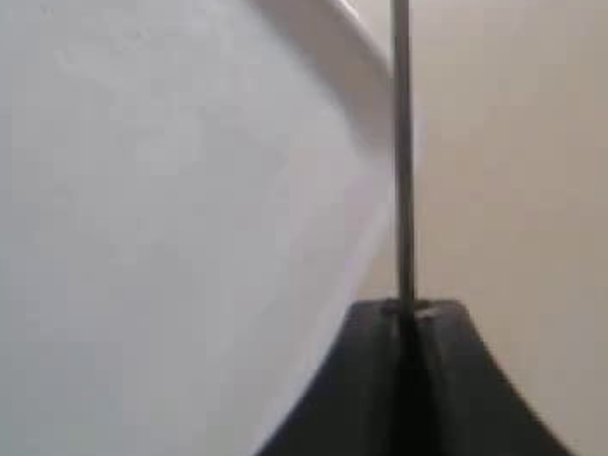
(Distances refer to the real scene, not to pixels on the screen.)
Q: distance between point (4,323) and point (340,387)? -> My estimate is 4.2 inches.
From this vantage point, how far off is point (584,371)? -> It's about 11.6 inches away.
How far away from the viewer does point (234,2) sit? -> Estimated at 8.8 inches.
